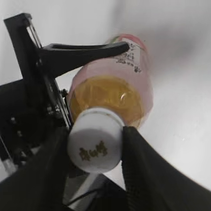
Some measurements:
Input: Find the depth of the spot at column 64, row 37.
Output: 15 inches
Input: how far the white cap located at column 95, row 147 from the spot at column 28, row 187
Output: 2 inches
Input: Estimate how far the spot at column 69, row 62 lies from the spot at column 15, row 61 in the physical scene.
Output: 12 inches
Input: Let me know the depth of the white cap located at column 95, row 147.
Output: 5 inches
Input: Does the spot at column 72, row 13 appear closer to the camera than the spot at column 69, row 62 in this picture?
Output: No
Input: Quick one: depth of the spot at column 15, row 61?
Output: 18 inches
Input: hey which is further back, the spot at column 28, row 187 or the spot at column 103, row 48
Output: The spot at column 103, row 48
